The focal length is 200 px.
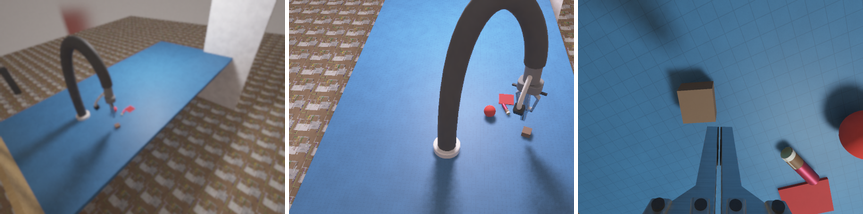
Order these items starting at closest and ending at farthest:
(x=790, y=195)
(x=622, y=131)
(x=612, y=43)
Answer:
(x=612, y=43)
(x=622, y=131)
(x=790, y=195)

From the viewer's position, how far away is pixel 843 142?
17.4cm

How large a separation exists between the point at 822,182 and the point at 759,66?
0.503 ft

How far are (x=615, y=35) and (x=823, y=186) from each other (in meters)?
0.258

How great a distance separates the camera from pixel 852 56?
0.539 ft

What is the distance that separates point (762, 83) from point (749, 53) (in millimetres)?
29

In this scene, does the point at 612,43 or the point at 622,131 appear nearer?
the point at 612,43

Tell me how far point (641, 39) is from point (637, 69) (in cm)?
2.6

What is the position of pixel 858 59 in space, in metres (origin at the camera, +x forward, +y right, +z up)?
(0.165, 0.114, 0.039)

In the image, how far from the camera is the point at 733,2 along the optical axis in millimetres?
149

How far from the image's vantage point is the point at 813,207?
0.244 m

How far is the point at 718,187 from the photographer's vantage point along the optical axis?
9.34 inches

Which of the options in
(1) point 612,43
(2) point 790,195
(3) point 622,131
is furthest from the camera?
(2) point 790,195

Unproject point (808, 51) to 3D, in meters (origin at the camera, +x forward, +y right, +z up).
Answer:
(0.163, 0.072, 0.045)

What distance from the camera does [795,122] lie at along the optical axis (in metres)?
0.194

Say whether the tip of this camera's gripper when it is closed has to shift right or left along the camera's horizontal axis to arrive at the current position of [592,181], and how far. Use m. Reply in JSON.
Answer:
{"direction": "left", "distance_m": 0.152}

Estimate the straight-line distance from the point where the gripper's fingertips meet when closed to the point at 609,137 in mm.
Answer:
145

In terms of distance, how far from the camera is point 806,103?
0.606 ft

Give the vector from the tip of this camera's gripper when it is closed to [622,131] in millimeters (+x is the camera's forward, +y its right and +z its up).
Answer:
(83, -99, -7)

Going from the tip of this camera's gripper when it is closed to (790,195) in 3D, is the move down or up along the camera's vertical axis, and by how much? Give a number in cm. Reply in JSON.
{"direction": "down", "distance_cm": 8.6}

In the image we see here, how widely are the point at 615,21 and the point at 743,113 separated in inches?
5.21

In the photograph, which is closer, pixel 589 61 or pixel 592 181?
pixel 589 61

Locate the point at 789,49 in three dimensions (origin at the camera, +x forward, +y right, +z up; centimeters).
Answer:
(16.3, 5.6, 4.7)

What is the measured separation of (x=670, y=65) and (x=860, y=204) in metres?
0.272

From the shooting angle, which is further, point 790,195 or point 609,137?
point 790,195

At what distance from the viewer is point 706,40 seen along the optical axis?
16.2cm

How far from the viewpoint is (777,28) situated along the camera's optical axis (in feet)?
0.513
